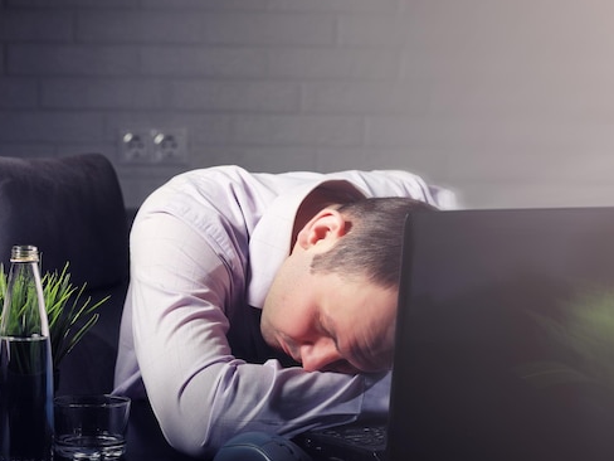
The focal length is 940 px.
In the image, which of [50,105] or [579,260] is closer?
[579,260]

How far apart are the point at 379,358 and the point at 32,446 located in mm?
408

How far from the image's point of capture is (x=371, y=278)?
1.10 meters

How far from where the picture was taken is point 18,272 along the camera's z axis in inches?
36.4

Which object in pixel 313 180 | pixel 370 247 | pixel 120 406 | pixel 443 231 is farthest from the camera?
pixel 313 180

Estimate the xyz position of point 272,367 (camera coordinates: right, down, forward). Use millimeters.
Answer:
(-41, 163, 1122)

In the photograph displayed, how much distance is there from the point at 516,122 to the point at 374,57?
19.2 inches

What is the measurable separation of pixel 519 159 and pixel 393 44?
1.74ft

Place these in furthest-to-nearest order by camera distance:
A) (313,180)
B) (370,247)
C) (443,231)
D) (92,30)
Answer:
(92,30)
(313,180)
(370,247)
(443,231)

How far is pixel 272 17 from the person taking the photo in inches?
115

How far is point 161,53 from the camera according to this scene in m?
2.90

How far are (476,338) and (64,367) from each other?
1216 millimetres

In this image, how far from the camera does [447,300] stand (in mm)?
695

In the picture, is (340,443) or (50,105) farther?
(50,105)

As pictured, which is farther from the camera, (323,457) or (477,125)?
(477,125)

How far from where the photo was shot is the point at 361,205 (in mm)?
1220

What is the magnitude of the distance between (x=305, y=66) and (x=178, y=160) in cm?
49

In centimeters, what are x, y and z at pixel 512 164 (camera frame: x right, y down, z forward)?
(64, -21, 293)

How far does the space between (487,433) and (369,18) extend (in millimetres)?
2345

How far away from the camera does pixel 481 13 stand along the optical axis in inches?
114

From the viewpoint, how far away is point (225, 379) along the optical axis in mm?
1103

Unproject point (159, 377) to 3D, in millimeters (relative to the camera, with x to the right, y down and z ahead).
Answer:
(-176, 175, 1120)

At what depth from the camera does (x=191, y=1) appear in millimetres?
2892
